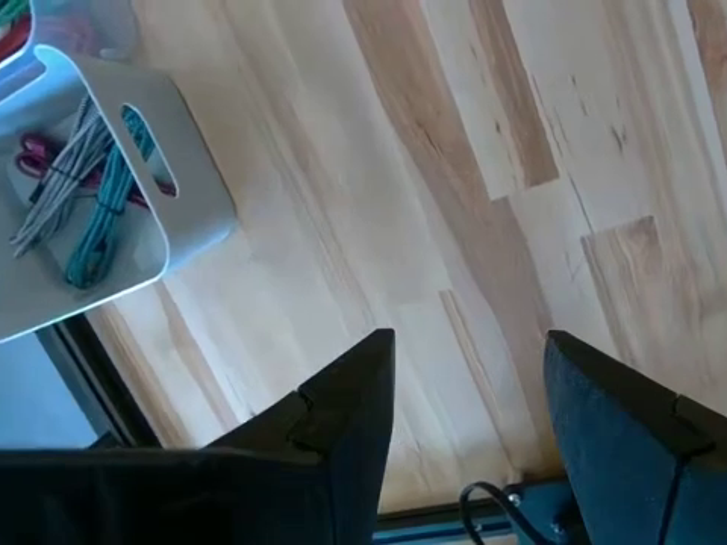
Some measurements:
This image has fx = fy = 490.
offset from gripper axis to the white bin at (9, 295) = left 33 centimeters; down 8 centimeters
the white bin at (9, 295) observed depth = 37 centimeters
